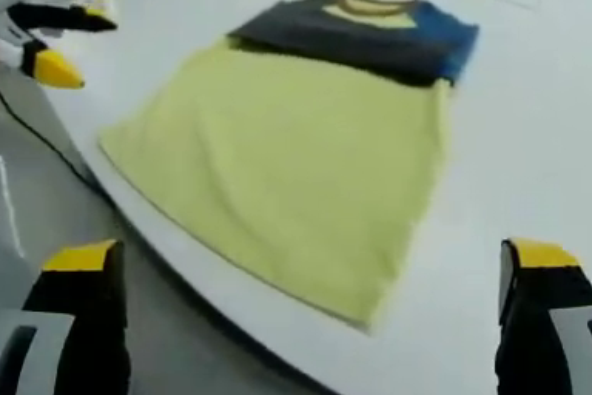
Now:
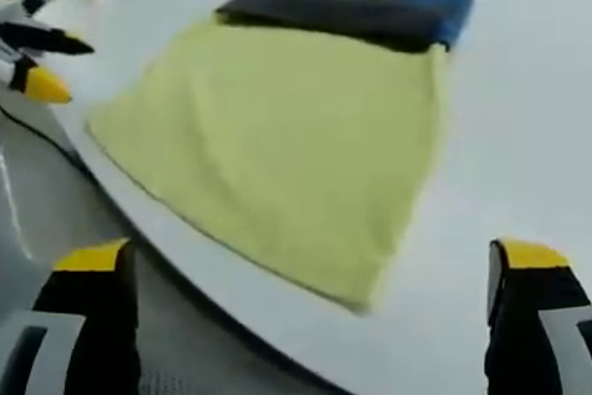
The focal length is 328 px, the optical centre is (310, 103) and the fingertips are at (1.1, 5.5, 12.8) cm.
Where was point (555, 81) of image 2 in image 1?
[553, 115]
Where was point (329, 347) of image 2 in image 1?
[336, 362]
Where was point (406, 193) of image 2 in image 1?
[407, 221]
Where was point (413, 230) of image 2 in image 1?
[414, 256]
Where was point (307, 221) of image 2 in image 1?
[316, 246]
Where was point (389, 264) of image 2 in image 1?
[392, 288]
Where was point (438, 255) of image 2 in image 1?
[438, 280]
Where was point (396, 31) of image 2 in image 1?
[403, 66]
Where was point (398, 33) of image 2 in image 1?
[404, 67]
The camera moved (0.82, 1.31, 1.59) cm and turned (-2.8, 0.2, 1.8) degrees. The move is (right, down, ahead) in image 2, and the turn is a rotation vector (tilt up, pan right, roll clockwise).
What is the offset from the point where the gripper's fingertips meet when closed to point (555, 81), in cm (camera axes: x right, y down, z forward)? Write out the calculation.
Match in image 1: (553, 115)
Lens distortion: too large to triangulate
Depth: about 24.6 cm
Right of the camera: about 23.2 cm
Down from the camera: about -2.1 cm
Offset = (right, down, depth) - fingertips = (23.2, -2.1, 24.6) - (1.1, 5.5, 12.8) = (22.1, -7.6, 11.8) cm
Between the fingers? no
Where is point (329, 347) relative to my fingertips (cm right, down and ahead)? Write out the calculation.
Match in image 1: (336, 362)
Lens distortion: too large to triangulate
Depth: about 14.3 cm
Right of the camera: about 1.0 cm
Down from the camera: about 13.4 cm
Offset = (right, down, depth) - fingertips = (1.0, 13.4, 14.3) - (1.1, 5.5, 12.8) = (-0.1, 7.9, 1.5) cm
Between the fingers? no
